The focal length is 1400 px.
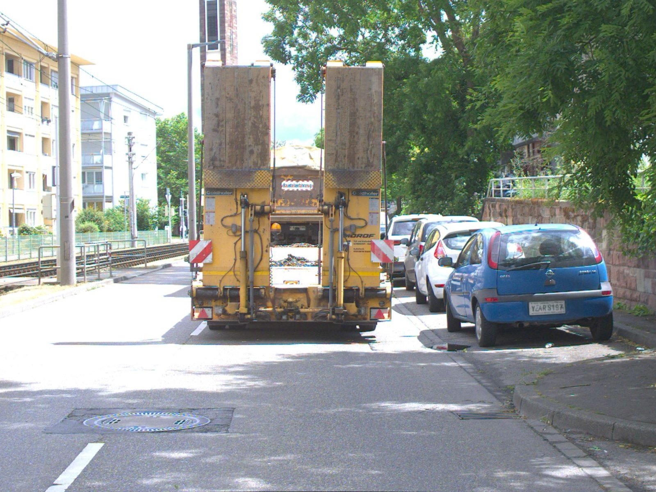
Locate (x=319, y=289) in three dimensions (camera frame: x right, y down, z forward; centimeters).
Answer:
(-11, 53, 1745)

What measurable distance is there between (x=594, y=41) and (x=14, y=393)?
6.02 metres

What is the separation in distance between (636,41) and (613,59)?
1.04 ft

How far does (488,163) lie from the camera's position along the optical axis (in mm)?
40638

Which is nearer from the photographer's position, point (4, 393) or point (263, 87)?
point (4, 393)

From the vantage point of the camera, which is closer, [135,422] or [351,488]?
[351,488]

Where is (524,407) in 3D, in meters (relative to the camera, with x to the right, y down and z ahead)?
(1.60, 1.30, 11.47)

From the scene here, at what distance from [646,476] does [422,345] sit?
9.16 meters

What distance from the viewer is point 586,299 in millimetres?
16385

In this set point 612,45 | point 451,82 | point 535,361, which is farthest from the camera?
point 451,82

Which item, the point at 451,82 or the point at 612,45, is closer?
the point at 612,45

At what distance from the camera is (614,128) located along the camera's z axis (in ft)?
32.0

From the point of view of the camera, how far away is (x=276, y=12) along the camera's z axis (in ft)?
156

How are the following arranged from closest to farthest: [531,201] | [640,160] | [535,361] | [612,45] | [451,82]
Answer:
1. [612,45]
2. [640,160]
3. [535,361]
4. [531,201]
5. [451,82]

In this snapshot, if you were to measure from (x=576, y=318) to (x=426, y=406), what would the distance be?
5149 millimetres

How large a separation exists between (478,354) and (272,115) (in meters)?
3.80

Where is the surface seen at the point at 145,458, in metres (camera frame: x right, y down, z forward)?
(-1.18, 1.37, 9.10)

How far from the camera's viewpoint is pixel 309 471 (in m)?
8.66

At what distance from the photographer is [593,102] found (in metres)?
9.72

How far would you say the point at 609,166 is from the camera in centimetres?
1050

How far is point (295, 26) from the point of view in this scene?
46780 millimetres

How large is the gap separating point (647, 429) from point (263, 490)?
9.50 feet

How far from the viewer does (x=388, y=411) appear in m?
11.4
